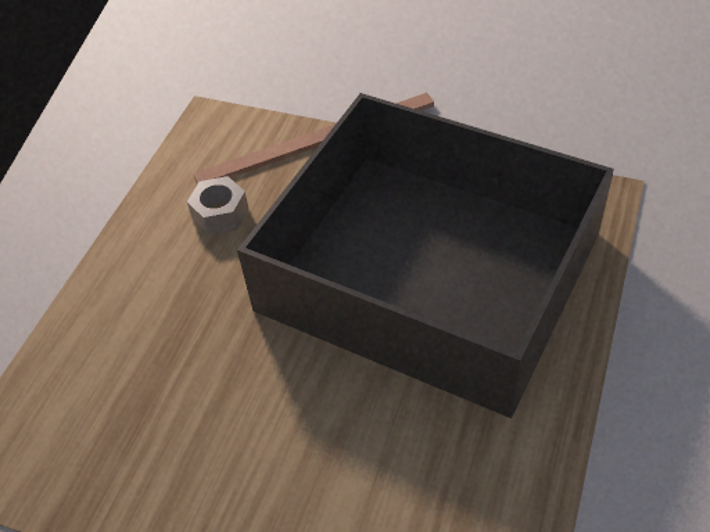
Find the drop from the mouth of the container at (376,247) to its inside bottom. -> 42 millimetres
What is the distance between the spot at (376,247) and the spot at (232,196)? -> 78 millimetres
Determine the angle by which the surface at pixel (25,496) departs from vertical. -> 90°
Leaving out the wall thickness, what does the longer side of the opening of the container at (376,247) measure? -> 124 millimetres
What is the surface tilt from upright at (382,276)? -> 90°
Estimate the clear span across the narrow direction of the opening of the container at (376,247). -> 108 millimetres
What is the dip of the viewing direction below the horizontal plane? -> 51°
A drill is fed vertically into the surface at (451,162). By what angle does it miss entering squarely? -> 90°
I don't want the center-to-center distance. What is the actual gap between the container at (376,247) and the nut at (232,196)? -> 35 millimetres
